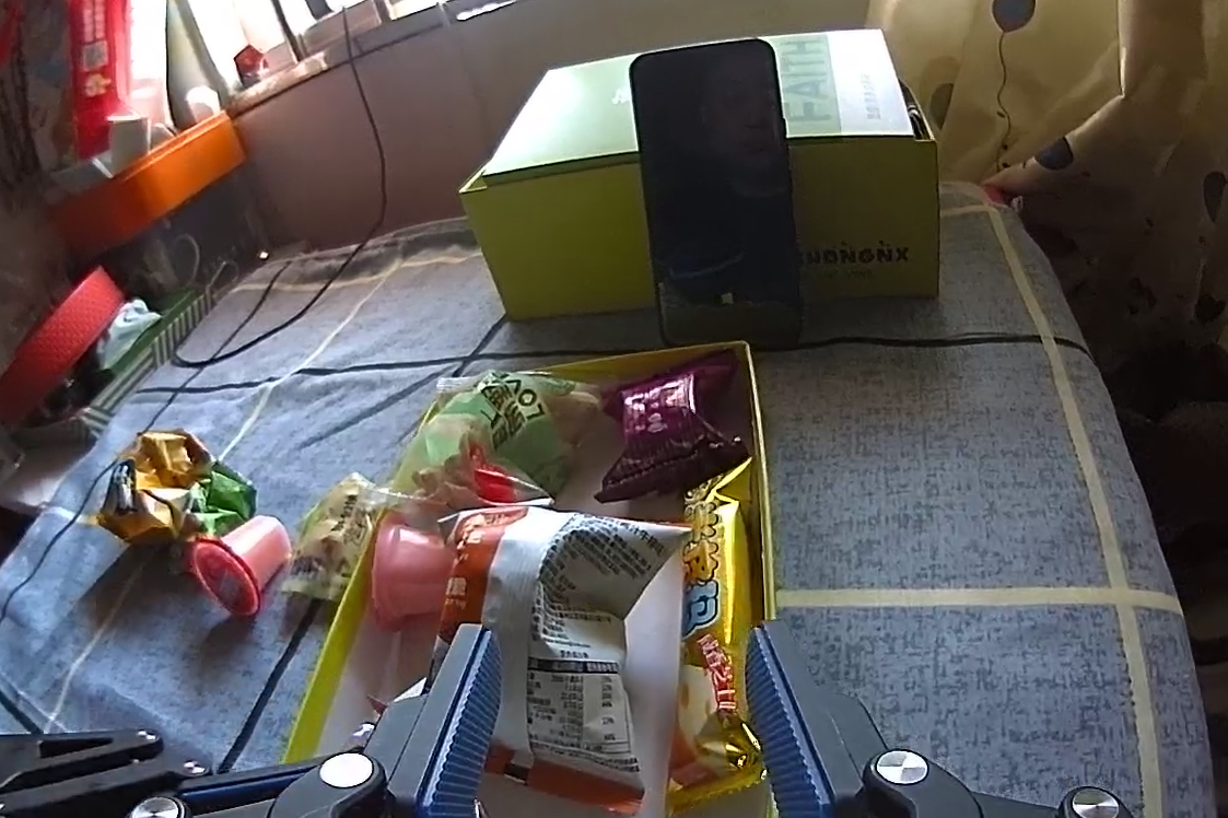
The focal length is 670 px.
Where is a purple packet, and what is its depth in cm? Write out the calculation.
Location: (673, 443)
Endpoints: (658, 373), (675, 493)
Span in pixels = sqrt((675 - 658)^2 + (493 - 373)^2) = 121 px
Real span ≈ 5.1 cm
Distance = focal length * real span / span in pixels = 670 * 5.1 / 121 = 28.2 cm
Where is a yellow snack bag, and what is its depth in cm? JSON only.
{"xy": [715, 754], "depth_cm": 17.4}
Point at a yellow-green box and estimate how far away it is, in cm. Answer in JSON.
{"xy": [557, 211], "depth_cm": 36.9}
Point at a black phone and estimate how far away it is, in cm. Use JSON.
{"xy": [709, 121], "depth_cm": 30.4}
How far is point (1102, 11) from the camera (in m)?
0.324
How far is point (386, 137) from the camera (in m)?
0.658
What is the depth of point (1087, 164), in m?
0.350
